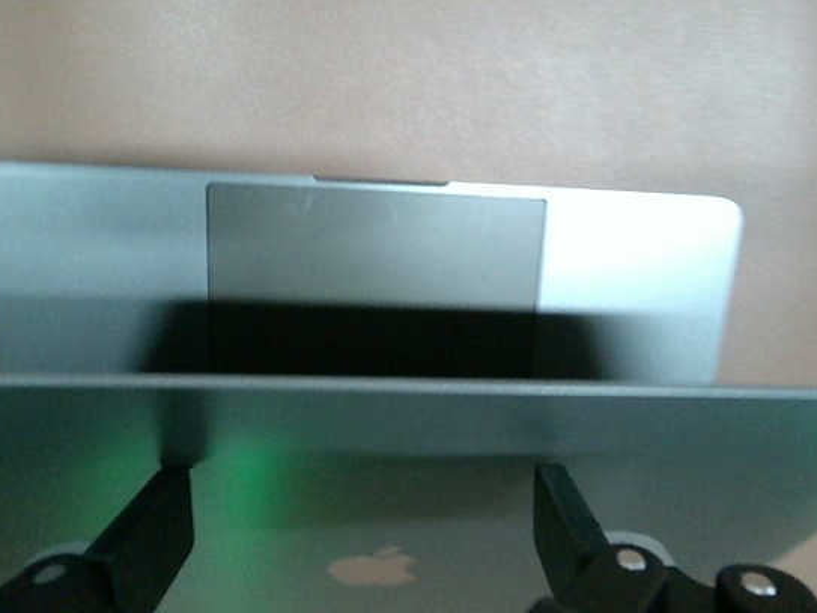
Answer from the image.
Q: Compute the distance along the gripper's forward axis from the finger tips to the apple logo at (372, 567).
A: 0.5 inches
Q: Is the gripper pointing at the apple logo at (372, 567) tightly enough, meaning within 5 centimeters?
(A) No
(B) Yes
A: B
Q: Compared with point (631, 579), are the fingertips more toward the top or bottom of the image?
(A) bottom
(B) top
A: B
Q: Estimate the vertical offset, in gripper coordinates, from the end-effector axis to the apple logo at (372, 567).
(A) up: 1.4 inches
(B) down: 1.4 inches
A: B
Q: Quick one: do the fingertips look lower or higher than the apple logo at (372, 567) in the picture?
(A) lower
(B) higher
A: B
